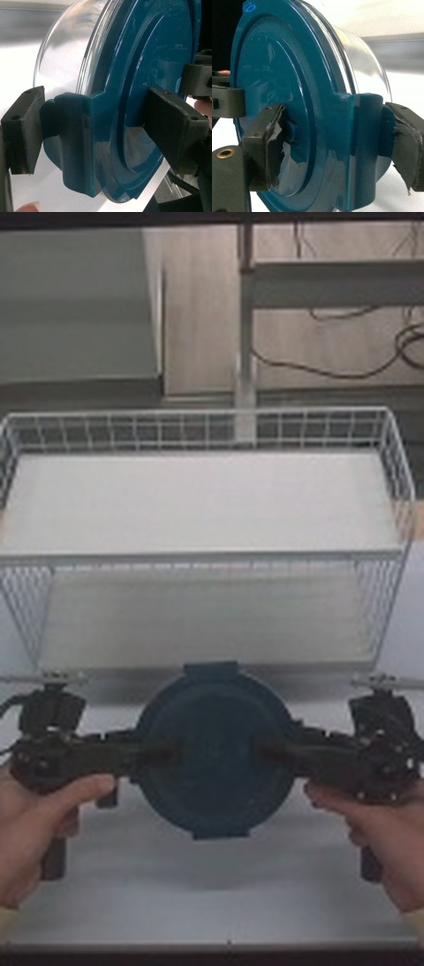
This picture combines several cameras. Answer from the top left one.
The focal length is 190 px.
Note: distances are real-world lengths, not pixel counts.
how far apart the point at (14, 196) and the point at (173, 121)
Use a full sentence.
The Euclidean distance from the point at (14, 196) to the point at (173, 121) measures 5.6 inches.
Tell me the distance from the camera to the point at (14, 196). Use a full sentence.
The point at (14, 196) is at a depth of 6.0 inches.
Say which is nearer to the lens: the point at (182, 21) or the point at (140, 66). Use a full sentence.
In the comparison between the point at (182, 21) and the point at (140, 66), the closer to the camera is the point at (140, 66).
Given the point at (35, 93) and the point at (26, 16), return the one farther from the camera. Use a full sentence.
In this photo, of the point at (35, 93) and the point at (26, 16), the more distant one is the point at (26, 16).
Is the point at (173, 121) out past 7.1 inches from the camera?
No
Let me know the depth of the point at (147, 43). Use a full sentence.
The distance between the lens and the point at (147, 43) is 4.0 inches.
